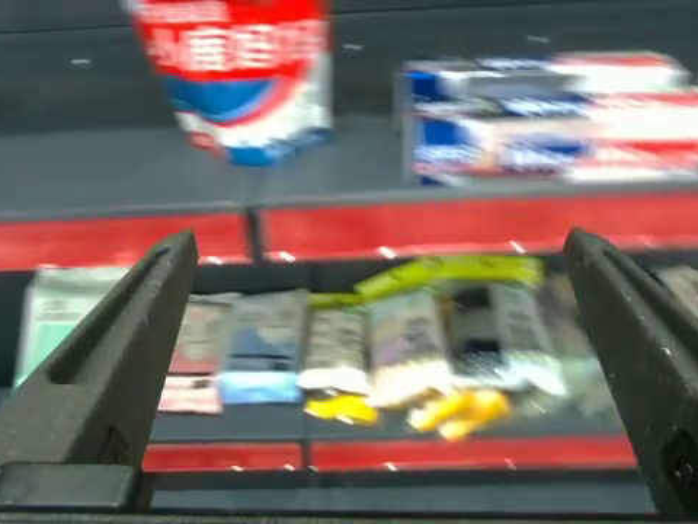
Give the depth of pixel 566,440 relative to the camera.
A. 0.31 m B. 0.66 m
B

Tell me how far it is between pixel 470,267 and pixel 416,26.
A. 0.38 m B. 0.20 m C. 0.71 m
A

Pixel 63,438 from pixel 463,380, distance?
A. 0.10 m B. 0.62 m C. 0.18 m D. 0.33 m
B

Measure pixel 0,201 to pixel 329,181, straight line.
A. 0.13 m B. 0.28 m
B

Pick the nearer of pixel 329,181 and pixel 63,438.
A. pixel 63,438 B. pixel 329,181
A

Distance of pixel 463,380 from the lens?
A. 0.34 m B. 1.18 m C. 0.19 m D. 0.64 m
D

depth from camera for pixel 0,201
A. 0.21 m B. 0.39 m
B

